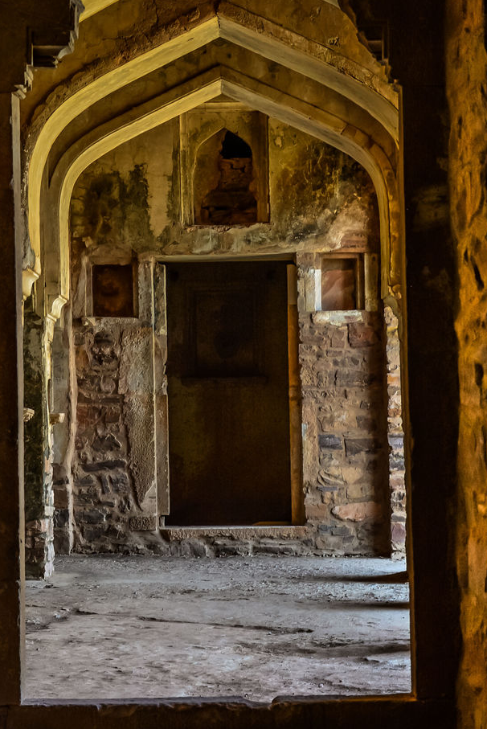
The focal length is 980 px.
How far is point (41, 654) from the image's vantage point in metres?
4.93

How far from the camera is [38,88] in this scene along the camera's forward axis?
6.81 m

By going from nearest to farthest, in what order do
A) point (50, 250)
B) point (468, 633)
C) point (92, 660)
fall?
point (468, 633) < point (92, 660) < point (50, 250)

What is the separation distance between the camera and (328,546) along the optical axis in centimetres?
895

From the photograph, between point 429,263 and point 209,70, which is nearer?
point 429,263

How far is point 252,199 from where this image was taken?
10.7 m

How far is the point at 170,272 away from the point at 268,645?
662 centimetres

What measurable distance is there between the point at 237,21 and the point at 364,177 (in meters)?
2.50

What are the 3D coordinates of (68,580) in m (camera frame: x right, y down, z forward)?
(-1.33, 1.65, 7.54)

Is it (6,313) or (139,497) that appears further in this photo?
(139,497)

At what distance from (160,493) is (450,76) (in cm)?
653

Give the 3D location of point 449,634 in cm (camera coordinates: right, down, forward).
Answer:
(64, 83, 310)

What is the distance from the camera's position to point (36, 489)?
25.3 feet

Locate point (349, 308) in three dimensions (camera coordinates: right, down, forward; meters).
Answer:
(0.99, -0.53, 9.20)

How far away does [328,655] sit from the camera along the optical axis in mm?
4979

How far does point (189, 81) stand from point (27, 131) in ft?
5.11

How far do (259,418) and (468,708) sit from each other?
8.42 m

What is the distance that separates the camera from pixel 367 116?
742 cm

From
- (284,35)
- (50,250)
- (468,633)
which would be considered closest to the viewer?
(468,633)

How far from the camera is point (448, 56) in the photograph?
312cm

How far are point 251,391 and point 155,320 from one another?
2.52 metres

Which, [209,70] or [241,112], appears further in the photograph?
[241,112]

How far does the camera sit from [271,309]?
11372 mm
